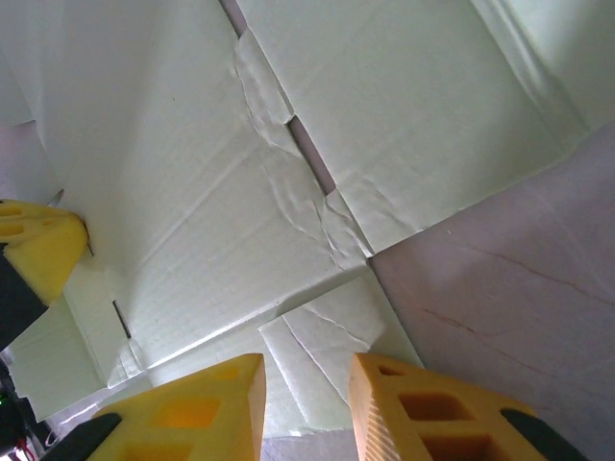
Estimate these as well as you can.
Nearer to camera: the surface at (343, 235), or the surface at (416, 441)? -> the surface at (416, 441)
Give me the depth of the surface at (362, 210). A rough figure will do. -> 8 centimeters
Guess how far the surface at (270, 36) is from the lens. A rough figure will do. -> 9 centimeters
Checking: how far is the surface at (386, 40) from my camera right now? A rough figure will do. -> 7 centimeters
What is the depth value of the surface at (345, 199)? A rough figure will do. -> 9 centimeters
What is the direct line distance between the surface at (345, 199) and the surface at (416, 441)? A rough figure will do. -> 5 centimeters
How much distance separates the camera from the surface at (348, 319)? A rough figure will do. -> 9 centimeters
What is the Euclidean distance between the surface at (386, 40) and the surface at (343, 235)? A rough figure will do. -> 4 centimeters
